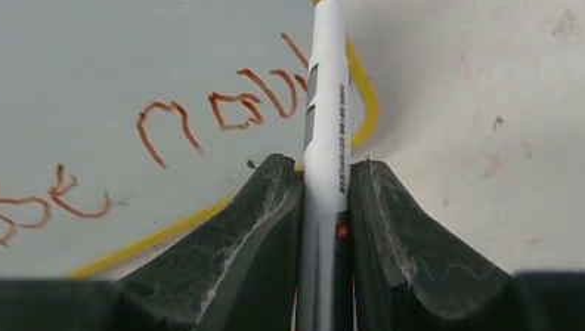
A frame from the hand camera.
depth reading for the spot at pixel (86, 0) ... 21.0 centimeters
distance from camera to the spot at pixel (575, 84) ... 26.1 centimeters
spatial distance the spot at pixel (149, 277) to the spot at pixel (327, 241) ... 4.4 centimeters
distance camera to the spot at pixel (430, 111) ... 28.1 centimeters
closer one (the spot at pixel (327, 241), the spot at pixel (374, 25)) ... the spot at pixel (327, 241)
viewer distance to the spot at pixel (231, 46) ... 22.6 centimeters
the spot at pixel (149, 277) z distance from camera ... 8.1 centimeters
